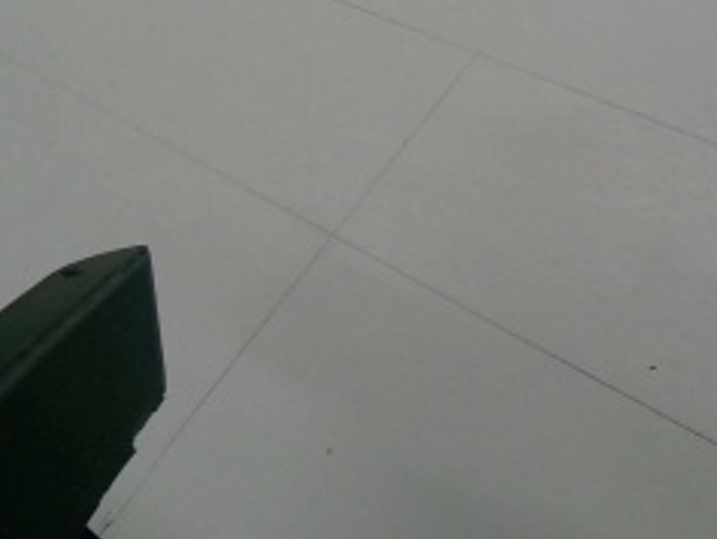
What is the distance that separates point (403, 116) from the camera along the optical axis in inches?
9.44

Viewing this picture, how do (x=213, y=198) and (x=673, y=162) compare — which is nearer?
(x=673, y=162)

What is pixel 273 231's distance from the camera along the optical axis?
0.745 feet

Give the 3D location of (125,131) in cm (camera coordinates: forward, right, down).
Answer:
(26.0, -9.0, -5.4)

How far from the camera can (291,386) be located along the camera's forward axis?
20.1cm

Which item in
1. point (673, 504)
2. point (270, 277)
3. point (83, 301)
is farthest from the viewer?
point (270, 277)

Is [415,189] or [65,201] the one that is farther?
[65,201]

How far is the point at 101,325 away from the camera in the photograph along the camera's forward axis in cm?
8.0

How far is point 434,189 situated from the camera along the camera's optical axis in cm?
22.3

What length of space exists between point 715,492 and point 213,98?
216 mm

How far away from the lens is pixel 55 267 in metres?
0.236

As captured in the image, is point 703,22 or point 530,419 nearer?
point 530,419

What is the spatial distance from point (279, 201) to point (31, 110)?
12.0 centimetres

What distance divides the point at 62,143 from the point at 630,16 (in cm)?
22.7

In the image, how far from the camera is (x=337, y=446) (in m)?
0.191

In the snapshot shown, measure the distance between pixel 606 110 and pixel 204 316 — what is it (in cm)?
15.5

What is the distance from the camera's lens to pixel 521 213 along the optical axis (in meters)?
0.213

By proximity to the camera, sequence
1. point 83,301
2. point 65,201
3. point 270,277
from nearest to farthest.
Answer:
point 83,301
point 270,277
point 65,201

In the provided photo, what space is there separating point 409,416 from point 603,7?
176 mm

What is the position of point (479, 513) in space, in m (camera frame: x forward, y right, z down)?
(0.175, 0.032, 0.065)

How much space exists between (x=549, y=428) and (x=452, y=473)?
30 millimetres

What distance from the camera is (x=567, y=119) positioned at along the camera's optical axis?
22.6cm

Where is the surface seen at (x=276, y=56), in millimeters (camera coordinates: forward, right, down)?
(265, -33, -86)
